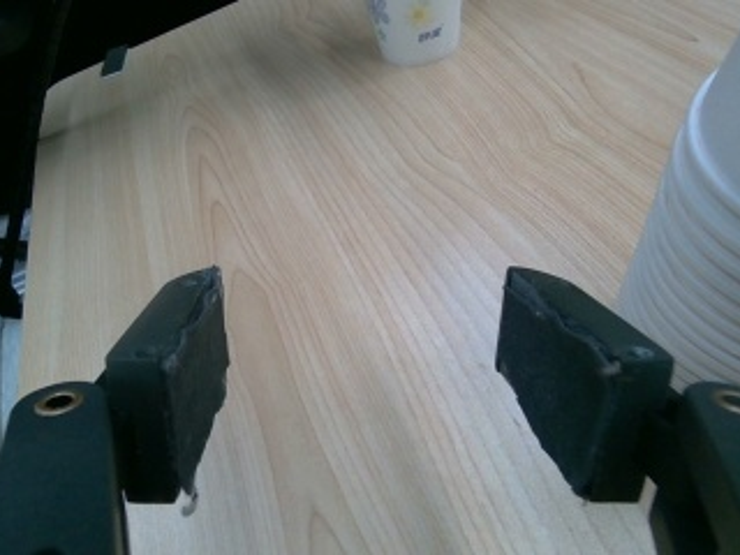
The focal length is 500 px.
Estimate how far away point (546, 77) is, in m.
0.291
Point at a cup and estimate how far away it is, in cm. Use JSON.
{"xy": [417, 24], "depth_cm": 30.6}
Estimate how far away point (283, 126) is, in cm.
32.8
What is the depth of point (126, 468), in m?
0.069
